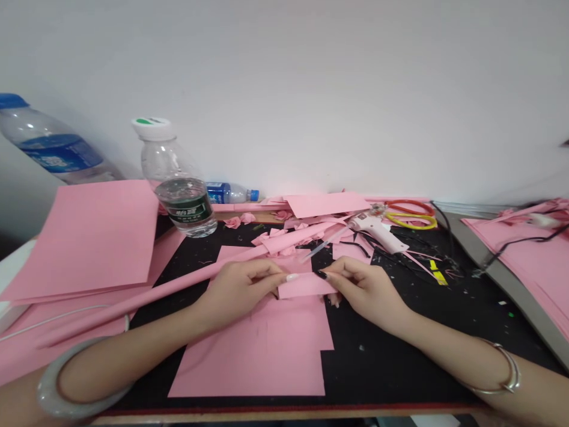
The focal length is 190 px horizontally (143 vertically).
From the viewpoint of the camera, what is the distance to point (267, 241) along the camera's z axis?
0.300 m

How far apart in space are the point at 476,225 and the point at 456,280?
17.4 cm

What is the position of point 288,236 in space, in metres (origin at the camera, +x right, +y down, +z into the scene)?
(0.006, 0.052, 0.312)

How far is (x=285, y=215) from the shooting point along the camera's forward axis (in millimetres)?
377

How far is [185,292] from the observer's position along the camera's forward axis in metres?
0.251

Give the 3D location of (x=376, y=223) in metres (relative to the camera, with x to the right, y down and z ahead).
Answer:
(0.171, 0.024, 0.352)

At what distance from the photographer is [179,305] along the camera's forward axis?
247 mm

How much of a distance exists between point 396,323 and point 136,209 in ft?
1.229

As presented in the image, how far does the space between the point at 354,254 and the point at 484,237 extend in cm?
26.1

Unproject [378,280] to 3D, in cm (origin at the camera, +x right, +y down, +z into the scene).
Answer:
(10.6, 10.1, 21.1)

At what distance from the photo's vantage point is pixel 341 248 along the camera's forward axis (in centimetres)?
32.9

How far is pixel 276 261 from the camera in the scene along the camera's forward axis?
303mm

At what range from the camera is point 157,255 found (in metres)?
0.302

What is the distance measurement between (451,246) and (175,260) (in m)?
0.479

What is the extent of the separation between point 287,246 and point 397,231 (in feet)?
0.769

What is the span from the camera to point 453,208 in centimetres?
42.8

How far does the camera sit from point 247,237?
34.1 centimetres

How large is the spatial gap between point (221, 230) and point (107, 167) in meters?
0.239
